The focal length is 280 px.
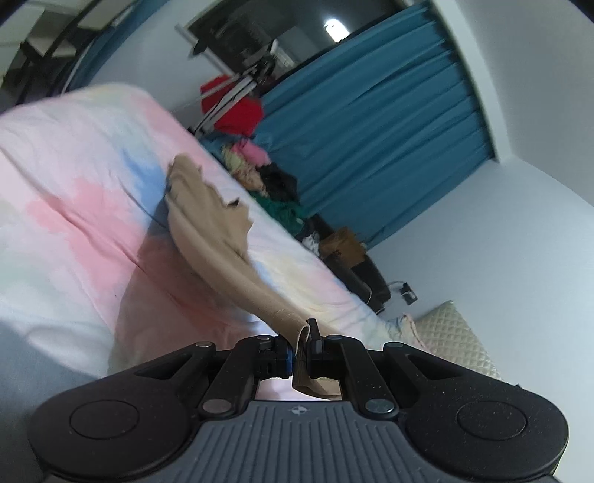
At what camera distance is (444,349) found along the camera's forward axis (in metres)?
1.445

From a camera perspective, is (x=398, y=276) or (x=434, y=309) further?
(x=398, y=276)

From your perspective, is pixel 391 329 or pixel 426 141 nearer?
pixel 391 329

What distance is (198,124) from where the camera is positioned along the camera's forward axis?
3.860ft

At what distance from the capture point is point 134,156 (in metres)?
0.450

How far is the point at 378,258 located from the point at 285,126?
4.571 feet

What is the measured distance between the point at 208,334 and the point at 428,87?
2.252m

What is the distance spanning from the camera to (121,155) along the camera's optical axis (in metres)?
0.411

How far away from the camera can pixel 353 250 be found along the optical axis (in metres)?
2.139

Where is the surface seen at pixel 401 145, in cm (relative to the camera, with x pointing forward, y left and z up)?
(194.6, -79.6, 89.0)

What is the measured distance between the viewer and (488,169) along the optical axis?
209.1cm

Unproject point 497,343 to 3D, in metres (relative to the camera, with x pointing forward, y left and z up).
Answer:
(1.335, -1.220, -0.522)

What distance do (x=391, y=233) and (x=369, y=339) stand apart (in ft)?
5.396

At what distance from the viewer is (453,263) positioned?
189.2 cm

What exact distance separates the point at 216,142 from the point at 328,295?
1.182m

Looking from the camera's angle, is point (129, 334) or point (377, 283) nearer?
point (129, 334)

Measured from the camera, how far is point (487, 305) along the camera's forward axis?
1522 mm
